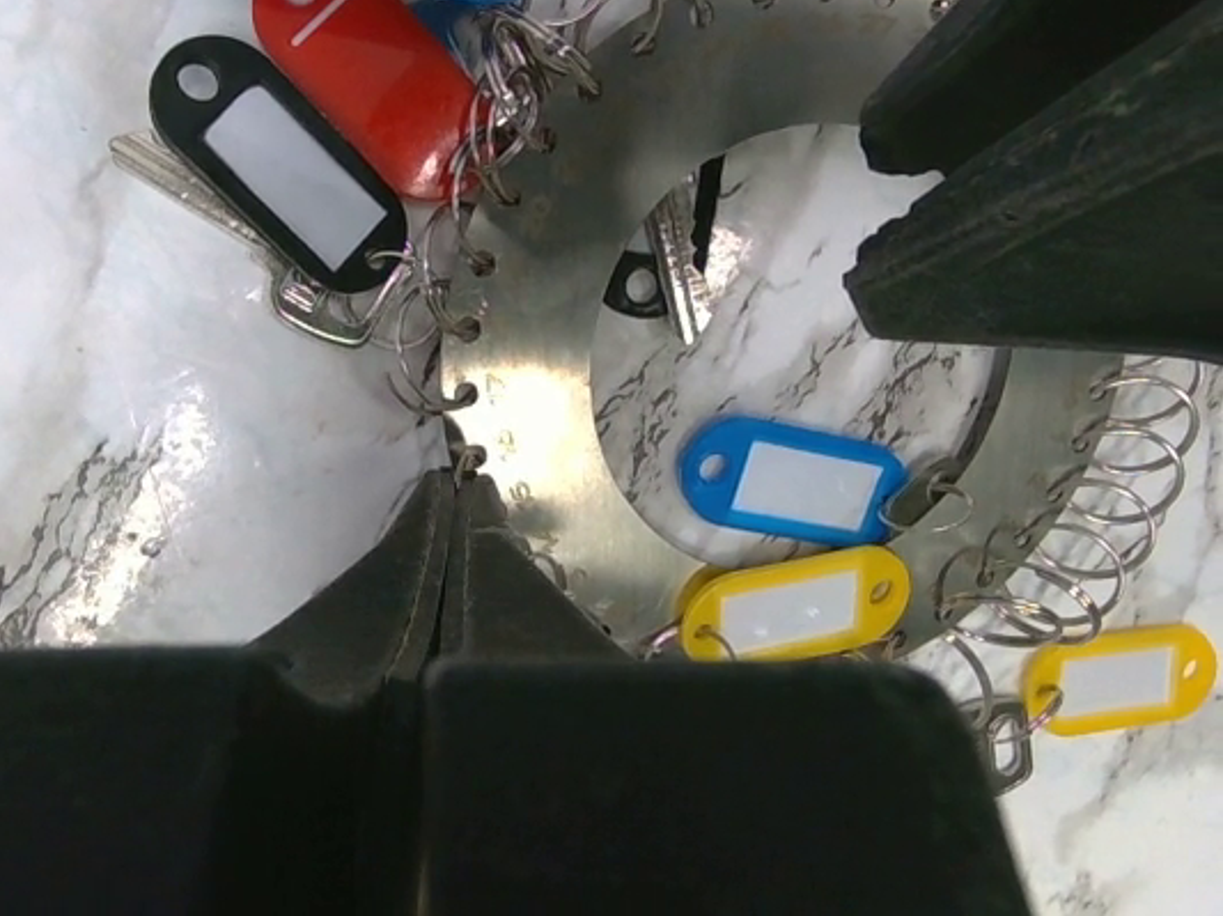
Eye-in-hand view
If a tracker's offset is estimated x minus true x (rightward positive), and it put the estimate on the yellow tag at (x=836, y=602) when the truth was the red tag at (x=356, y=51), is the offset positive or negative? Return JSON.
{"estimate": "positive"}

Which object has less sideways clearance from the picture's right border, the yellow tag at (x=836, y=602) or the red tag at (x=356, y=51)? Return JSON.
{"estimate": "the yellow tag"}

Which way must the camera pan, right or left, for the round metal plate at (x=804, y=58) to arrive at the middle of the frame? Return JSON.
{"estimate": "right"}

